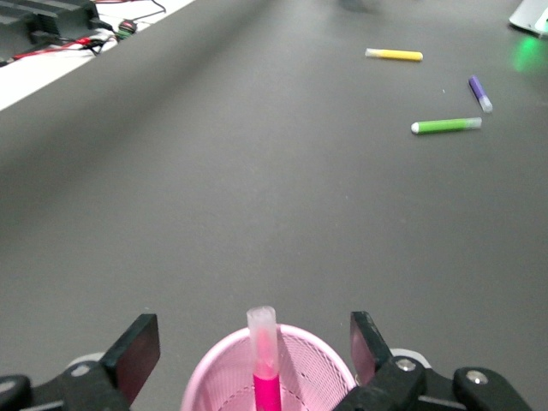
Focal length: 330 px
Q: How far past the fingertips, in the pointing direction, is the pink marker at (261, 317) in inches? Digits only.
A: 1.4
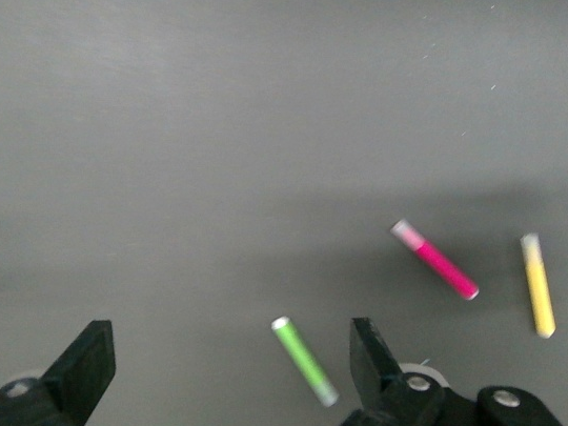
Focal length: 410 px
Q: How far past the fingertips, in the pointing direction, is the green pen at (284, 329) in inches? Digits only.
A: 12.1
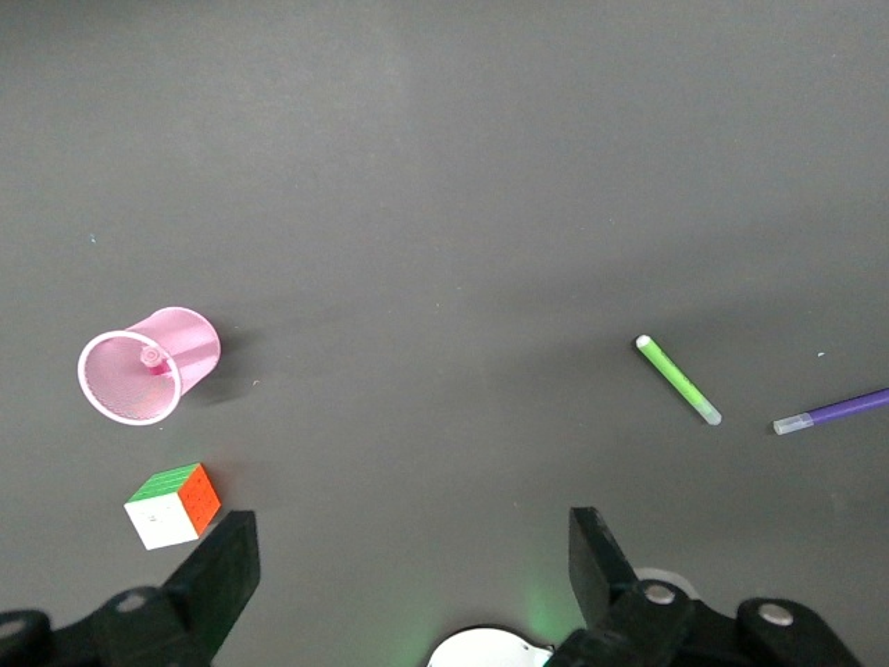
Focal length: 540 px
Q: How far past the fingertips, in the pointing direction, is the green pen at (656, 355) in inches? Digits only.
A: 15.2
